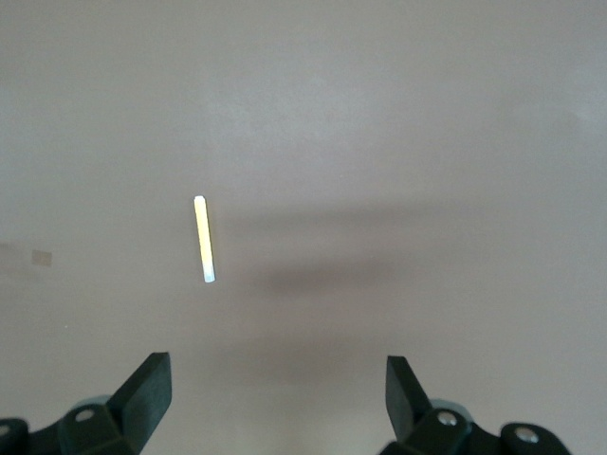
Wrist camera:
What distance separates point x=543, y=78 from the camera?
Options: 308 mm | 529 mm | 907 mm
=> 529 mm
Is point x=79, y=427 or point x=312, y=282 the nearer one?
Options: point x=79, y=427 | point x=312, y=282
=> point x=79, y=427
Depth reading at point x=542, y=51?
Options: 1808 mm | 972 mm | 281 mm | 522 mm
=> 522 mm
